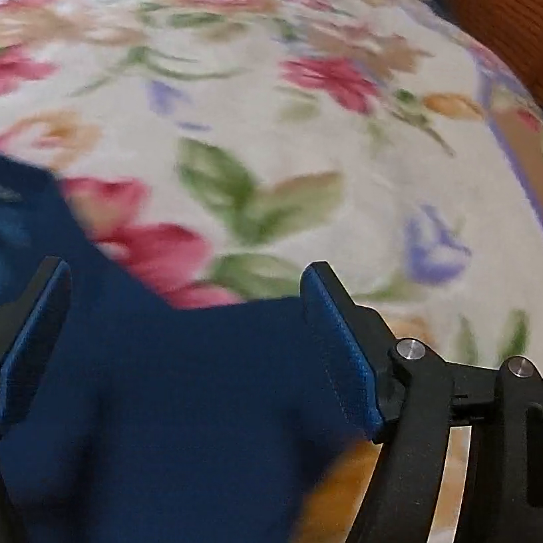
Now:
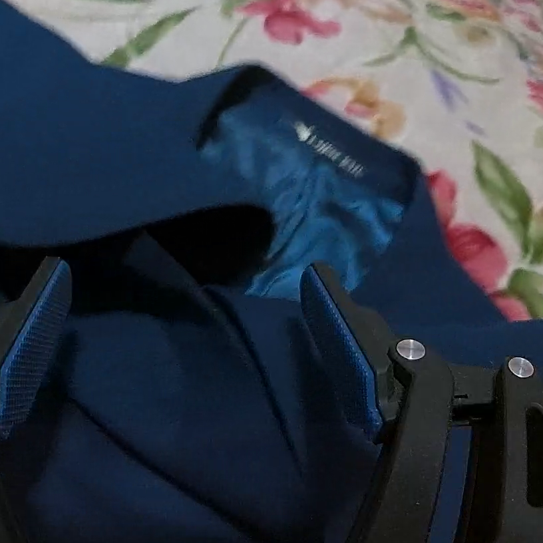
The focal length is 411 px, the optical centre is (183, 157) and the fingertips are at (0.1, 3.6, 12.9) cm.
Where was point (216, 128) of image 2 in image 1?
out of view
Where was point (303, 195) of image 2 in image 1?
out of view
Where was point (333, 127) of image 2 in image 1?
out of view
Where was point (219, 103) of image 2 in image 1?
out of view
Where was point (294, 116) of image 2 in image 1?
out of view
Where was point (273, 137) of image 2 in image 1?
out of view
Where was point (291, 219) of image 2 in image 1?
out of view
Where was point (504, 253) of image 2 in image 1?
[206, 243]
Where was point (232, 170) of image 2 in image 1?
out of view
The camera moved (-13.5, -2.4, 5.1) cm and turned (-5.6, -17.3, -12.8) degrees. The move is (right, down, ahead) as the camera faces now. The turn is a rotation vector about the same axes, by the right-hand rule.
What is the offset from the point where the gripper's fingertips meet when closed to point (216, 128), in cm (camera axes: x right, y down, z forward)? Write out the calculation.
Match in image 1: out of view, so can't triangulate
Estimated depth ≈ 23.1 cm
Right of the camera = (x − centre x) × depth ÷ focal length = (216 − 183) × 23.1 ÷ 411 = 1.9 cm
Down from the camera = (y − centre y) × depth ÷ focal length = (128 − 157) × 23.1 ÷ 411 = -1.6 cm
Offset = (right, down, depth) − fingertips = (1.9, -1.6, 23.1) − (0.1, 3.6, 12.9) = (1.8, -5.2, 10.2) cm
Between the fingers? no
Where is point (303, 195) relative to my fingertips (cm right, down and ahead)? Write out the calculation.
Match in image 1: out of view, so can't triangulate
Estimated depth ≈ 20.8 cm
Right of the camera ≈ 6.3 cm
Down from the camera ≈ 2.0 cm
Offset = (right, down, depth) − fingertips = (6.3, 2.0, 20.8) − (0.1, 3.6, 12.9) = (6.2, -1.6, 7.9) cm
Between the fingers? no
